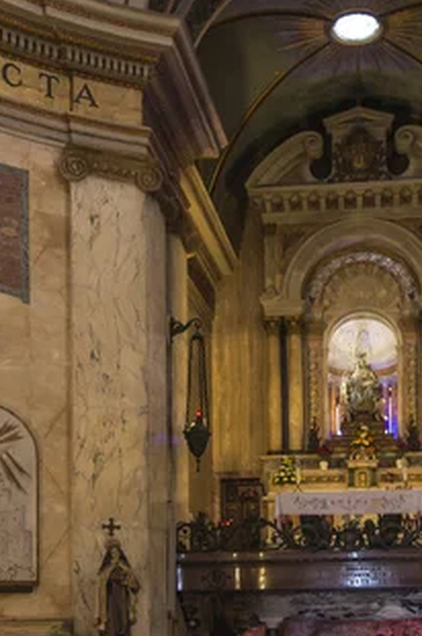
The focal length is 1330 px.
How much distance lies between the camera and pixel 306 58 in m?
24.0

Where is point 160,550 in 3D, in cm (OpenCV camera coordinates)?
(-59, 276, 1591)

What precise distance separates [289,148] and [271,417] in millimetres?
5349

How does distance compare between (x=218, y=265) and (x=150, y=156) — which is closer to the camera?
(x=150, y=156)

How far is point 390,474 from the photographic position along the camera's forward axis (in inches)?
965

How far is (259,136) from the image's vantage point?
2607 centimetres

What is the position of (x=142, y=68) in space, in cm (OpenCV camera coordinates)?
(-82, -297, 1579)

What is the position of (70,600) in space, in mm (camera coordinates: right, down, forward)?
(-1509, 3035, 14500)

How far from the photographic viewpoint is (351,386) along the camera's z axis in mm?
25893

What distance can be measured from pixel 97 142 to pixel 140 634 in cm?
557

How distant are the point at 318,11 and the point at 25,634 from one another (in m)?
12.7

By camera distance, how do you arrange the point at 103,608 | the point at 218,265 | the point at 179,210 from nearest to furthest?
the point at 103,608 < the point at 179,210 < the point at 218,265

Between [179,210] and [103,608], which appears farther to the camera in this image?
[179,210]

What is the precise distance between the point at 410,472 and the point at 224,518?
141 inches

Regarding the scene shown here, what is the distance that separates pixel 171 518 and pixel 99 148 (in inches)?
186

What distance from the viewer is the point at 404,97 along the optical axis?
25.8m

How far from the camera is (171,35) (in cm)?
1571

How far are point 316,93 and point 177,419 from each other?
402 inches

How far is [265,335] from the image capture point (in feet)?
87.0

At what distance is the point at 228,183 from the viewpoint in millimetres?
25988

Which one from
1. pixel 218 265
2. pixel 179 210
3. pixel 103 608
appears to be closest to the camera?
pixel 103 608

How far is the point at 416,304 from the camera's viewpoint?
26075mm

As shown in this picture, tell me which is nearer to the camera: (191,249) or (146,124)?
(146,124)
